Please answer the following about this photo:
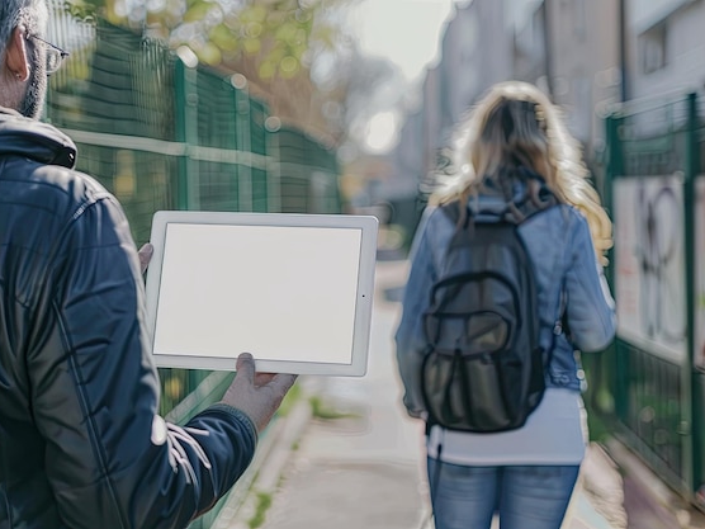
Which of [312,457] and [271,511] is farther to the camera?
[312,457]

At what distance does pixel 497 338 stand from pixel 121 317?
6.12 ft

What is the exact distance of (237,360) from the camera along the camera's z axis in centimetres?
201

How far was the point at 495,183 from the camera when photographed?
11.1 ft

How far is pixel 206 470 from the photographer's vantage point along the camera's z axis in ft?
5.84

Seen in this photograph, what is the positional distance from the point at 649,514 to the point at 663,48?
4492 mm

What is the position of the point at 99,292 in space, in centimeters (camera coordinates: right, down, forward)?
(-33, 4, 159)

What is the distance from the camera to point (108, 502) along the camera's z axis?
1622mm

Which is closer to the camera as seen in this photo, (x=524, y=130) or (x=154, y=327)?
(x=154, y=327)

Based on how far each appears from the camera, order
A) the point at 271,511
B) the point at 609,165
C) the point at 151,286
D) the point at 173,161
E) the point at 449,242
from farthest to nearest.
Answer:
the point at 609,165, the point at 271,511, the point at 173,161, the point at 449,242, the point at 151,286

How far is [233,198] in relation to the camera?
6.92 m

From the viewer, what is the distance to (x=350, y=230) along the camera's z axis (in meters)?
2.06

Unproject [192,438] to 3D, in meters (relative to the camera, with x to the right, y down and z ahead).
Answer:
(-0.24, 0.26, 1.80)

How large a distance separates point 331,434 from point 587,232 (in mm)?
5508

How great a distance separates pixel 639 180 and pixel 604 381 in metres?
1.67

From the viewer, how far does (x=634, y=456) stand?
23.6 ft

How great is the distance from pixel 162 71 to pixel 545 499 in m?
2.76

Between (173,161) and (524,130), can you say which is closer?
(524,130)

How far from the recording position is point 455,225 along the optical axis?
3416 mm

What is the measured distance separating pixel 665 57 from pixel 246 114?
3510 millimetres

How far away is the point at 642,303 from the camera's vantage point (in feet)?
23.0

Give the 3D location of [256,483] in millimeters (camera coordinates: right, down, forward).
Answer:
(-555, 1272, 6978)

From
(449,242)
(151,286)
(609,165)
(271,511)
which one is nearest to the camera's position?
(151,286)
